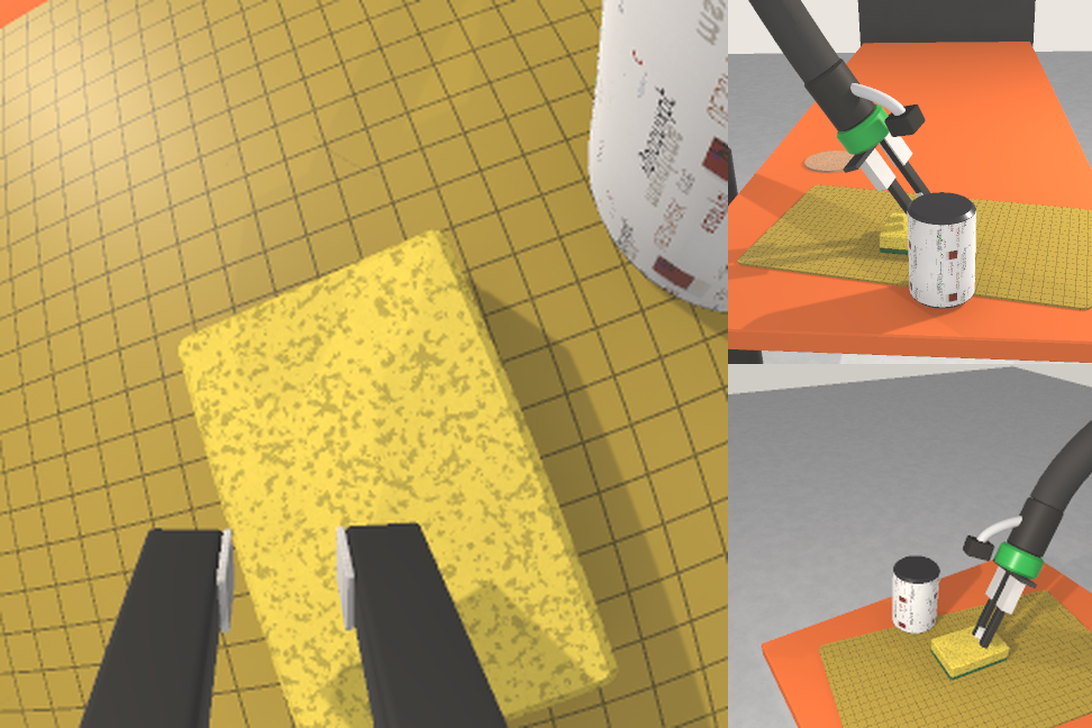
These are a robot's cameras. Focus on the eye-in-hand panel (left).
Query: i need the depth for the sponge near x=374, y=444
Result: 141mm
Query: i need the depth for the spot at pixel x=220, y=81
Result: 198mm
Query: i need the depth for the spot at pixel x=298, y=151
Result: 187mm
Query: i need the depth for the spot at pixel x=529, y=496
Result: 132mm
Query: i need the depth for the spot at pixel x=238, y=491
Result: 145mm
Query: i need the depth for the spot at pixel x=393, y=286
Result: 146mm
